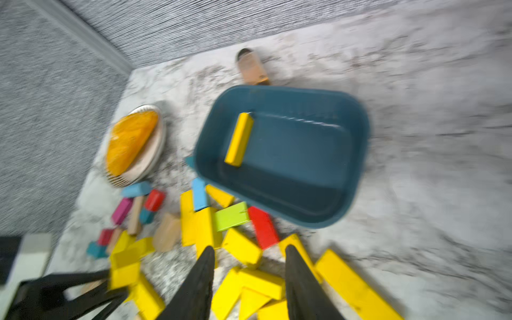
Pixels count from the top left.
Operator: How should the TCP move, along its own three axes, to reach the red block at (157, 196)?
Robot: left 0.194 m, down 0.151 m and forward 0.236 m
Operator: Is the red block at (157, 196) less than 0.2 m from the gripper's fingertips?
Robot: no
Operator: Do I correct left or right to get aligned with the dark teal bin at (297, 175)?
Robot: right
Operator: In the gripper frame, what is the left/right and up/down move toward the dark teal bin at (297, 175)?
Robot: right 0.074 m and down 0.064 m
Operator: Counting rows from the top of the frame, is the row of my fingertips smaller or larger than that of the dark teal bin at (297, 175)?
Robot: larger
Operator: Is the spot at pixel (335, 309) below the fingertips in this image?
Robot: yes
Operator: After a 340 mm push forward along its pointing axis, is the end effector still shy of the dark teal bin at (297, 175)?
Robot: no
